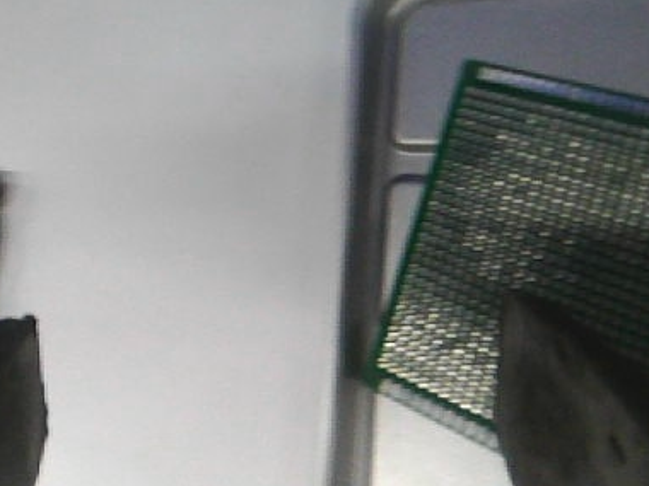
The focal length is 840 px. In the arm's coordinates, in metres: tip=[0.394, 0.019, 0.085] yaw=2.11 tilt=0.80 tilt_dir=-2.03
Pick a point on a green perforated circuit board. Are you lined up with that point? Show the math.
Green perforated circuit board: pixel (566, 246)
Spot straight below the gripper: (457, 377)
Offset right in the picture: about 0.026 m
Offset up in the picture: about 0.025 m
Picture right, in the arm's axes = (cos(yaw), sin(yaw)) = (cos(2.11), sin(2.11)) = (-0.513, 0.858)
Picture up, in the arm's axes = (-sin(yaw), cos(yaw)) = (-0.858, -0.513)
Move = offset right * picture right + offset up * picture up = 0.026 * (-0.513, 0.858) + 0.025 * (-0.858, -0.513) = (-0.035, 0.009) m
Goal = tip + move = (0.394, 0.019) + (-0.035, 0.009) = (0.359, 0.028) m
Distance to move = sqrt((-0.035)^2 + 0.009^2) = 0.036 m
Lined up (within 0.02 m)? 0.036 >= 0.02, so no
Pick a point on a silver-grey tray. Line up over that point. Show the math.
Silver-grey tray: pixel (369, 92)
Spot straight below the gripper: (457, 377)
Offset right in the picture: about -0.015 m
Offset up in the picture: about 0.067 m
Picture right, in the arm's axes = (cos(yaw), sin(yaw)) = (cos(2.11), sin(2.11)) = (-0.513, 0.858)
Picture up, in the arm's axes = (-sin(yaw), cos(yaw)) = (-0.858, -0.513)
Move = offset right * picture right + offset up * picture up = -0.015 * (-0.513, 0.858) + 0.067 * (-0.858, -0.513) = (-0.050, -0.047) m
Goal = tip + move = (0.394, 0.019) + (-0.050, -0.047) = (0.344, -0.028) m
Distance to move = sqrt((-0.050)^2 + (-0.047)^2) = 0.069 m
Lined up before moving (within 0.02 m)? 0.069 >= 0.02, so no
